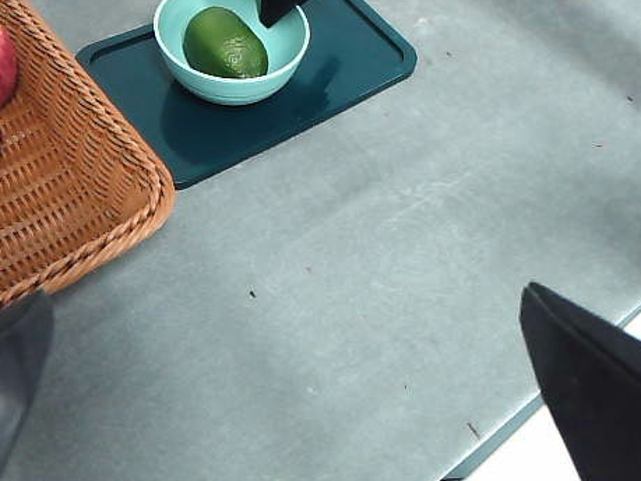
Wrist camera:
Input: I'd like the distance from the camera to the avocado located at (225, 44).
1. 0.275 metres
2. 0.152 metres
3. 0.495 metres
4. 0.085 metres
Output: 3. 0.495 metres
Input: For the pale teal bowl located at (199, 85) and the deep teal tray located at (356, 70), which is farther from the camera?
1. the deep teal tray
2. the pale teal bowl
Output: 1. the deep teal tray
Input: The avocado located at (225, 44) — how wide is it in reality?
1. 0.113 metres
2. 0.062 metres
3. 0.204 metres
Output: 2. 0.062 metres
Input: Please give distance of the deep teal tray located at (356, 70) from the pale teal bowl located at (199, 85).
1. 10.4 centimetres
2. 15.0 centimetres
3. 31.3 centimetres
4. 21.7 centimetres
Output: 2. 15.0 centimetres
